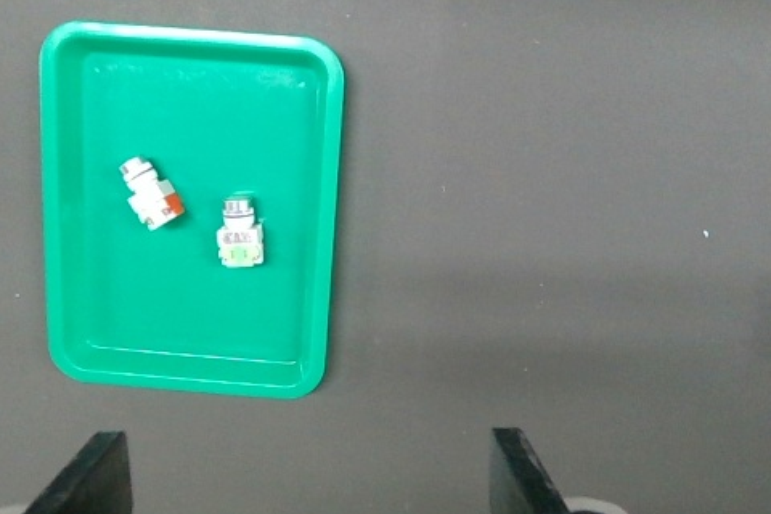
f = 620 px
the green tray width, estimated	26 cm.
